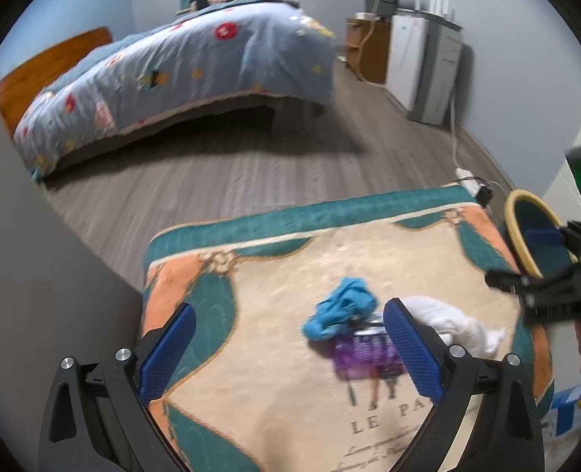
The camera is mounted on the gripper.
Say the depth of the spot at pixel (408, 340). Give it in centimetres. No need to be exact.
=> 8 centimetres
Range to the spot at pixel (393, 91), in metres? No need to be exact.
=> 1.06 metres
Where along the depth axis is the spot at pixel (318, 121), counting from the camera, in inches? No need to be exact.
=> 37 inches
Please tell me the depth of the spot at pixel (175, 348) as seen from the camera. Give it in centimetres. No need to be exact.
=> 8 centimetres
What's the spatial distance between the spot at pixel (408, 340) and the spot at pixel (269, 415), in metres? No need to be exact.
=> 0.16 metres
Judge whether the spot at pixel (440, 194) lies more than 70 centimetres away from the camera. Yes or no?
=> no
